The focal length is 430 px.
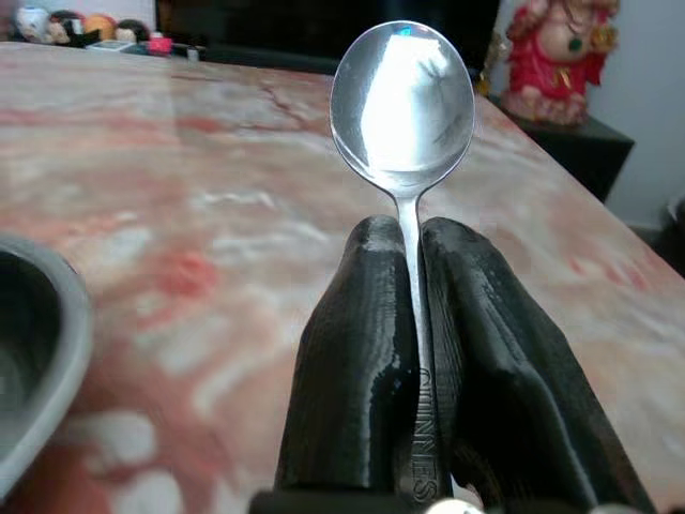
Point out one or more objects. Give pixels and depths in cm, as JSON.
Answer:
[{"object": "red figurine", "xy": [563, 54], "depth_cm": 128.5}, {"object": "metal spoon", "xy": [404, 101], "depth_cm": 12.2}]

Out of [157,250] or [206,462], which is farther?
[157,250]

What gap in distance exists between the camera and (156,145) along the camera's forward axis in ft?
1.356

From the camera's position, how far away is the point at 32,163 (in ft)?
1.154

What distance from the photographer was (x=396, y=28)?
0.406 feet

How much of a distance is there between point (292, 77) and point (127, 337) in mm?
631

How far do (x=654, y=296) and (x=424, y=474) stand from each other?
294mm

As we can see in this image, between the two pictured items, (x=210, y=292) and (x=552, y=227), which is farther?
(x=552, y=227)

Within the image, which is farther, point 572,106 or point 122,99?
point 572,106

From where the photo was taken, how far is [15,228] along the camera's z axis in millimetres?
269

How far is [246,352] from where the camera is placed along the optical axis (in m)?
0.202

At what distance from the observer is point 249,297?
0.776 feet

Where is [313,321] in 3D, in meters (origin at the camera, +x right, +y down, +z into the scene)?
(-0.004, 0.011, 0.069)

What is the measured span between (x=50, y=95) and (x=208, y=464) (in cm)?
53.6

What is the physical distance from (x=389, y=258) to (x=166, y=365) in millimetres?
151

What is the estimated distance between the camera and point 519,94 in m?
1.366

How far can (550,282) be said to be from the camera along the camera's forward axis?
0.287m

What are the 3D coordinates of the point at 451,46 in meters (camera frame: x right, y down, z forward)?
(0.031, -0.058, 0.124)
